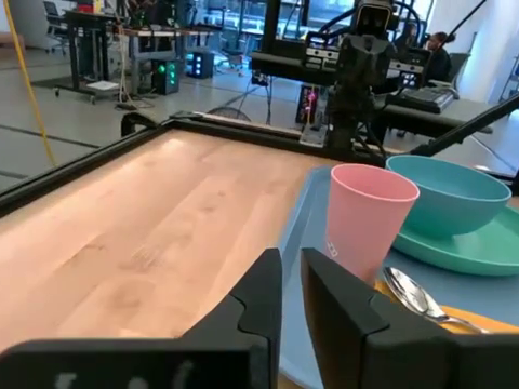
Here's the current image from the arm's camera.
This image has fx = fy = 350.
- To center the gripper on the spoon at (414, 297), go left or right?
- Should be right.
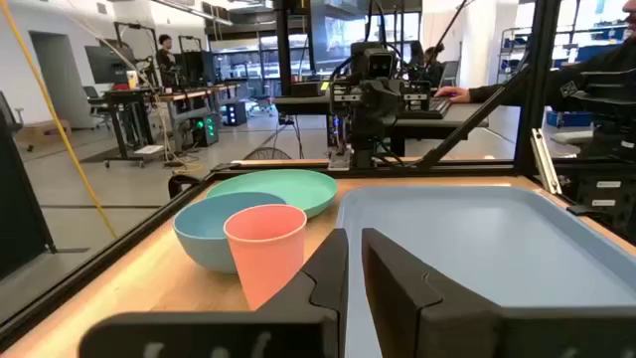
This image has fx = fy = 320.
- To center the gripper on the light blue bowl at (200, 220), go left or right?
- Should be left.
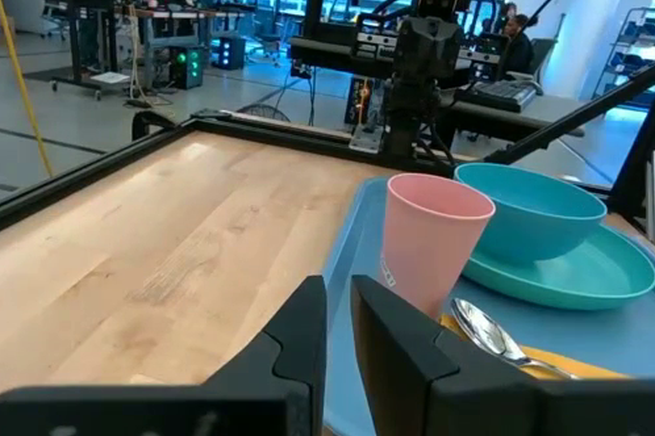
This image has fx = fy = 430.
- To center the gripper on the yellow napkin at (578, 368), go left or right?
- Should be right.
